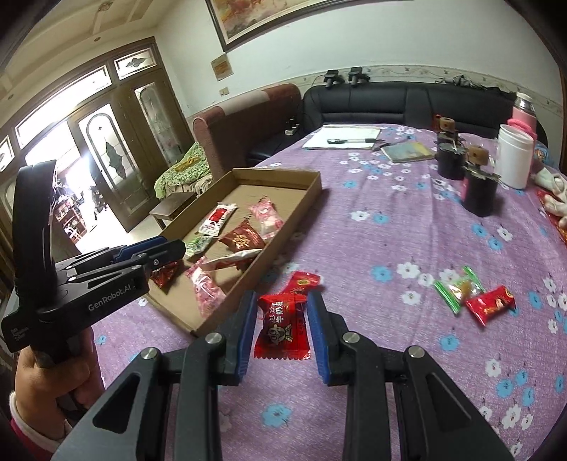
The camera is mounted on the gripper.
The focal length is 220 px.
1. Tell me the distance between the camera and the red candy packet at (x=282, y=327). Use inches. Roughly is fine. Not visible? Then just say absent.
4
2. Give me the depth of the surface at (x=206, y=213). Use inches. Roughly is fine.
16
3. At which pixel can you see a cardboard box, and how far away, in inches? Not visible? Then just say absent.
(x=290, y=226), 11 inches
